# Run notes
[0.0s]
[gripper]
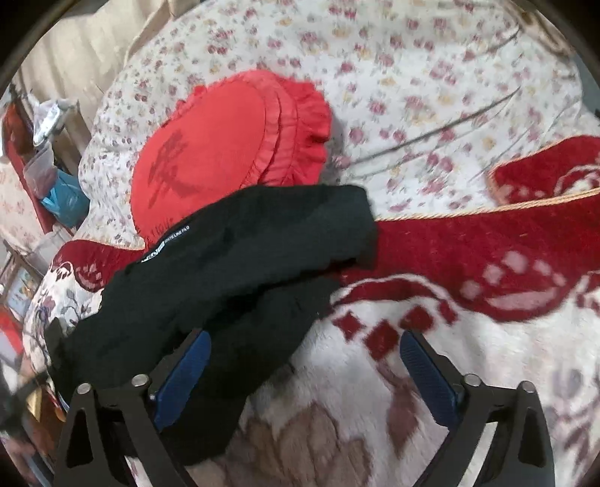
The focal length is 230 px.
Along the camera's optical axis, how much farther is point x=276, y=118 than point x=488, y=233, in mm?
79mm
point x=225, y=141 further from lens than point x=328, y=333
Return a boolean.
true
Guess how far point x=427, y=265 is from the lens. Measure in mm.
187mm
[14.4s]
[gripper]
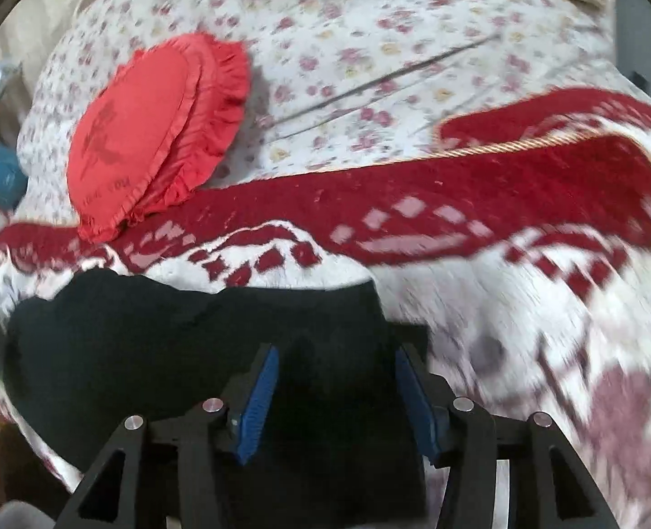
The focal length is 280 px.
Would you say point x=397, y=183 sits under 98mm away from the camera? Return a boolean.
false
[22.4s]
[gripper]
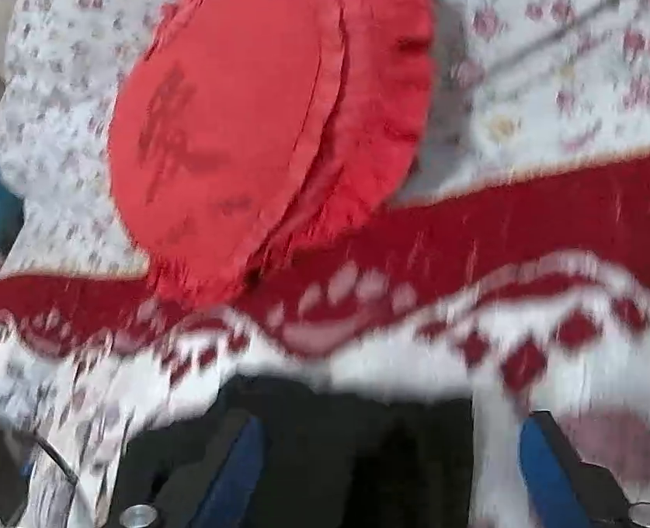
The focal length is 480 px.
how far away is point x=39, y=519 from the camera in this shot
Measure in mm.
398mm
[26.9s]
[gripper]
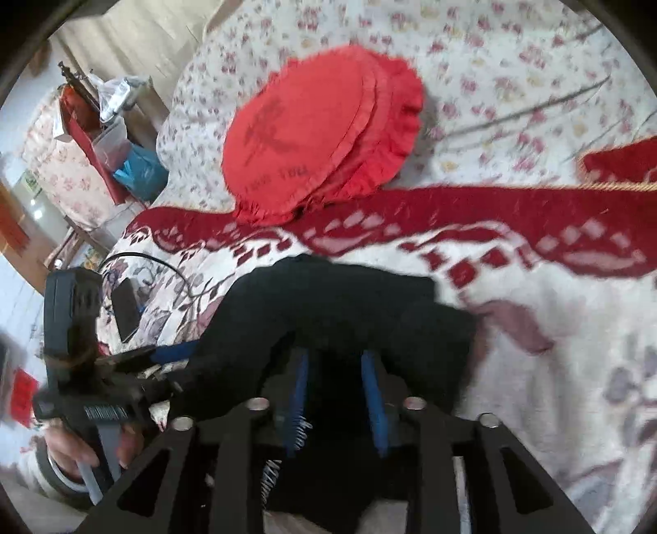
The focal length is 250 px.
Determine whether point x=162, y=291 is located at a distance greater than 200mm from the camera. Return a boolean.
true
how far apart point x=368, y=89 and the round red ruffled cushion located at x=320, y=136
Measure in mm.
101mm
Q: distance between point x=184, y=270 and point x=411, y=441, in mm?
483mm
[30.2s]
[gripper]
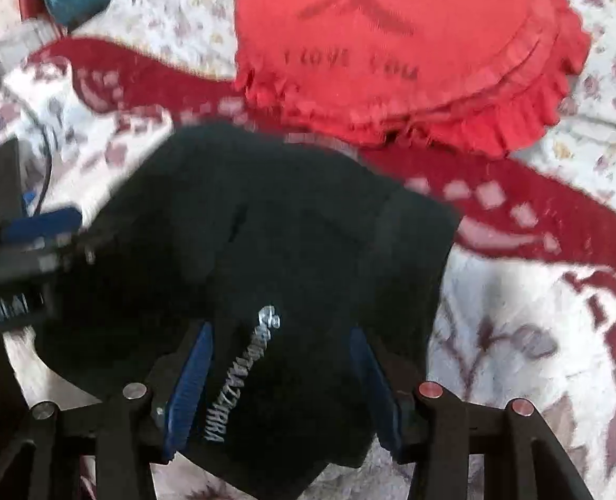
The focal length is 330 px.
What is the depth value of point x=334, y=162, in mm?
162mm
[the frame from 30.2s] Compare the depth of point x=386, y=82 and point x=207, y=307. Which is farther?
point x=386, y=82
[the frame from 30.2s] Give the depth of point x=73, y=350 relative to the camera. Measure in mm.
135mm
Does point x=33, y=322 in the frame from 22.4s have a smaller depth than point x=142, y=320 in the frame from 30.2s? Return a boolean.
false
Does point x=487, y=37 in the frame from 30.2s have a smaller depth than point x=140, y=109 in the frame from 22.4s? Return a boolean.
true
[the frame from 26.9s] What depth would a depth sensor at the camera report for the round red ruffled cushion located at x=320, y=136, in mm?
309mm
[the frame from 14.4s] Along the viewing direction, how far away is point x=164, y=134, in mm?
296mm
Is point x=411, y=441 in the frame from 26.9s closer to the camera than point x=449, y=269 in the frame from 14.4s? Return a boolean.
true
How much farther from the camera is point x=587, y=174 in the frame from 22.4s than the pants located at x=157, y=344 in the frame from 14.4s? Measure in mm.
105mm
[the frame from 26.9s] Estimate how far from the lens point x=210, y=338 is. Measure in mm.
203mm
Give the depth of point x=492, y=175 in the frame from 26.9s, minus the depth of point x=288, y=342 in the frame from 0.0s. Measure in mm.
124mm
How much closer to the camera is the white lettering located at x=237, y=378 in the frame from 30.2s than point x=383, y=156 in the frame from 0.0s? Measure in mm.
188mm
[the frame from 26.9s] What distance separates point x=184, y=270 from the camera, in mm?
429mm
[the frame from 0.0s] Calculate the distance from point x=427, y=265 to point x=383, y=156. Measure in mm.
217mm
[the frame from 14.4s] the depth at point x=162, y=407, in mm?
123mm
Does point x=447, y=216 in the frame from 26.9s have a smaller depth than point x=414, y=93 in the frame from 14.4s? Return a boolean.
true
